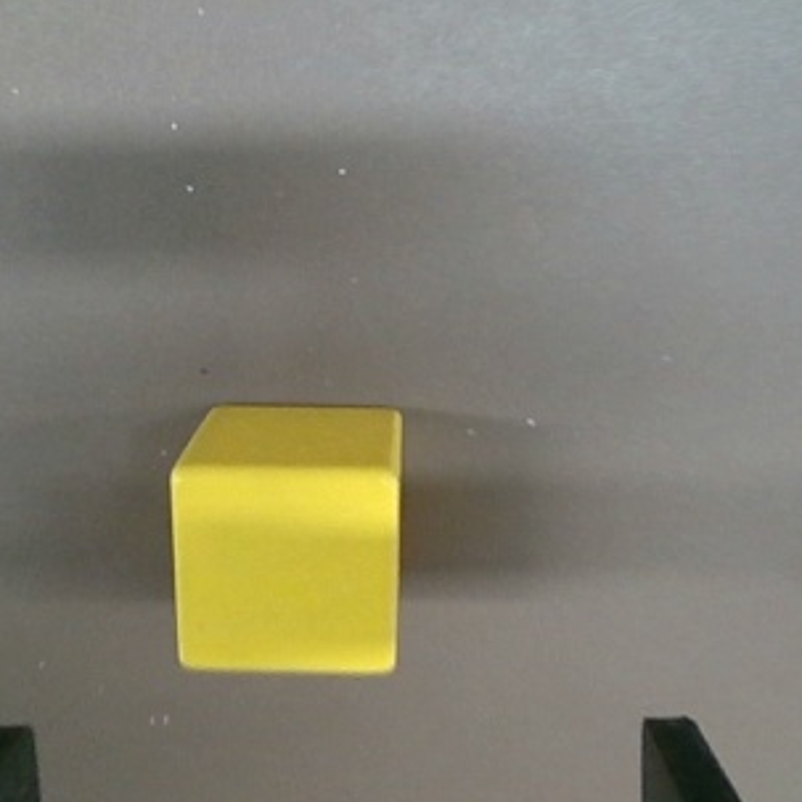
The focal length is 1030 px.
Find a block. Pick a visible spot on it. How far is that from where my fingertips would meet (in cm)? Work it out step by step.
Where the fingertips would meet: at (341, 742), depth ≈ 16.4 cm
Block: at (287, 490), depth ≈ 22.3 cm
Ahead = object depth − fingertip depth = 22.3 − 16.4 = 5.9 cm
Right of the fingertips ≈ -1.6 cm
Down from the fingertips ≈ -3.3 cm
Straight-line distance = √(ahead² + right² + down²) = √(5.9² + (-1.6)² + (-3.3)²) = 6.9 cm
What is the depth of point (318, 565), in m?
0.226
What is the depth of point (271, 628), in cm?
23.0
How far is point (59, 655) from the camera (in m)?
0.286
